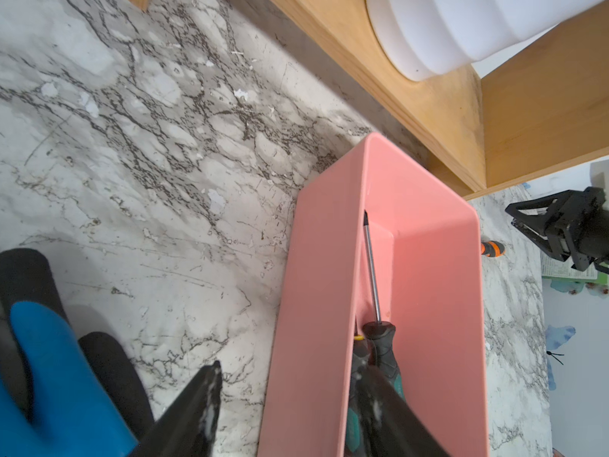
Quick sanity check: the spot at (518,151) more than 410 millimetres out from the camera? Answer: No.
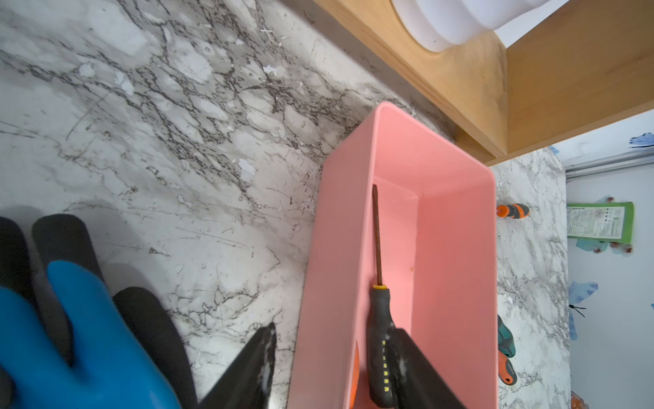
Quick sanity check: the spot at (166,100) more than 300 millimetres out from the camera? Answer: No.
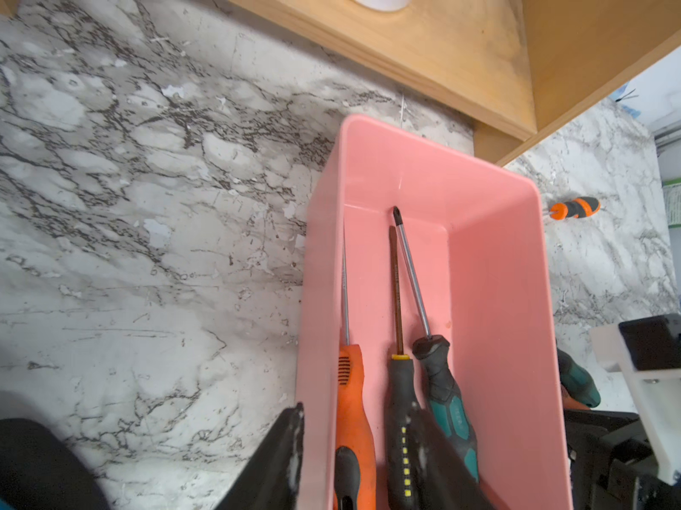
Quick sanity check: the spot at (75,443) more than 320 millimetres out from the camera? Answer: No.
